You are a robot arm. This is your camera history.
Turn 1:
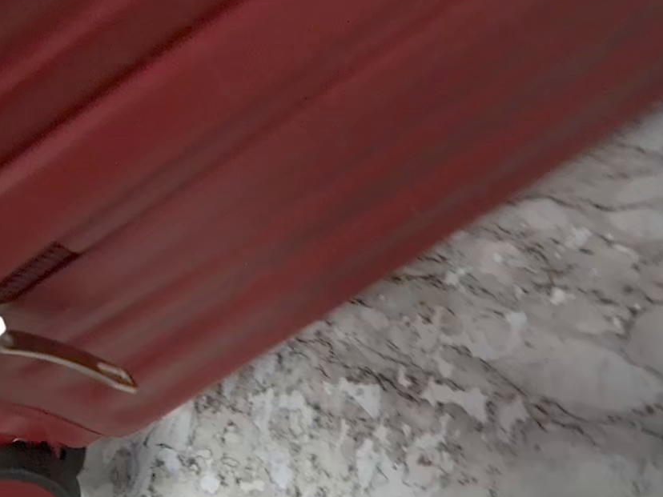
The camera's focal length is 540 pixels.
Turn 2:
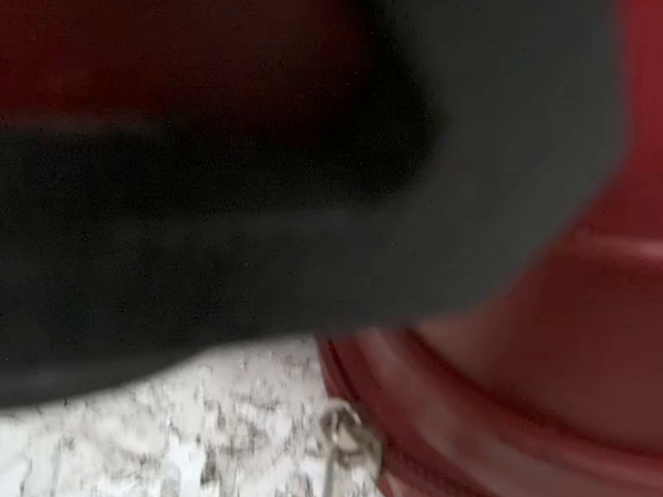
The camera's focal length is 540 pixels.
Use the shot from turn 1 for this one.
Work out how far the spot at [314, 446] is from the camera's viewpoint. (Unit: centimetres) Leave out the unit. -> 22.6
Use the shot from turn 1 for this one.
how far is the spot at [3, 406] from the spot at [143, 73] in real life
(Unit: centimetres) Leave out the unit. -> 11.0
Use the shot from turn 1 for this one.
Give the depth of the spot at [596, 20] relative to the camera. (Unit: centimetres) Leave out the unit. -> 14.5
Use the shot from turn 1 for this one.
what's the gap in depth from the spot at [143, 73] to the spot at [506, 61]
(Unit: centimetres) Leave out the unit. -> 4.3
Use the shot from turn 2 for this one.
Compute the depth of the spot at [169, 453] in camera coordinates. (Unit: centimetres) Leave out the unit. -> 25.1
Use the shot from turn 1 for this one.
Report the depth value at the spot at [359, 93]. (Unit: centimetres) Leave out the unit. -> 12.1
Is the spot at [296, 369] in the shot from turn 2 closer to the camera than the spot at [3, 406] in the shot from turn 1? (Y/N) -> N
